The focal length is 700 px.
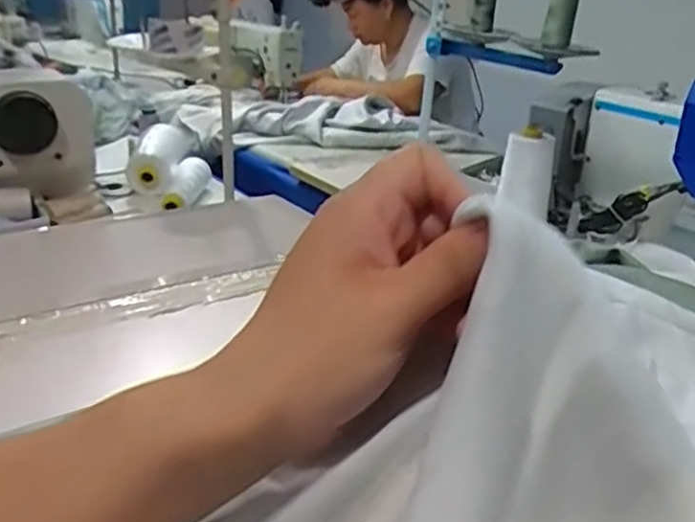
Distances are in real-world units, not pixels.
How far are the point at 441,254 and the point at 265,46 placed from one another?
7.321 ft

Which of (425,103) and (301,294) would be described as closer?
(301,294)

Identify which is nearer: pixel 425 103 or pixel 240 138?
pixel 425 103

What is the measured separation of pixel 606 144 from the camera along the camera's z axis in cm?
120.1

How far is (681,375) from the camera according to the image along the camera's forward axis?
0.598m

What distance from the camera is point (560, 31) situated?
946mm

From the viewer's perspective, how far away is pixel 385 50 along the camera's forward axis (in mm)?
2469

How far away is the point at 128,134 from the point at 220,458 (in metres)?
1.433

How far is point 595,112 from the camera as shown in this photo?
117.5cm

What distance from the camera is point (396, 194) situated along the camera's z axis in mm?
249

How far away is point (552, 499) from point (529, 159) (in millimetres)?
919

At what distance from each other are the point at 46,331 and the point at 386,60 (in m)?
2.071

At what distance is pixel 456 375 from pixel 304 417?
51 mm

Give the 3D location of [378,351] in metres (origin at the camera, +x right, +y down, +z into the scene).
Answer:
(0.010, 0.029, 0.226)

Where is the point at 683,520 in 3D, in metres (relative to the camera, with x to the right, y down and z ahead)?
(0.098, 0.076, 0.202)

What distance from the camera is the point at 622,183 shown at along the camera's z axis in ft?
3.956

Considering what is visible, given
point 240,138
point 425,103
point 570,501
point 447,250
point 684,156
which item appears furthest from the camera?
point 240,138

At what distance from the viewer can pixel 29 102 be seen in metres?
0.919

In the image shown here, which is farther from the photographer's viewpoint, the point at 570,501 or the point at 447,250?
the point at 447,250

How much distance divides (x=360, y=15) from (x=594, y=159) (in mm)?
1253

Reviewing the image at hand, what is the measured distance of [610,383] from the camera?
21.7cm

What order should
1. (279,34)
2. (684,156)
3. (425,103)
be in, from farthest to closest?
(279,34) > (425,103) > (684,156)

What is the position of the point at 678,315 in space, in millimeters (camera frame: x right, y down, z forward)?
(301, 50, 627)
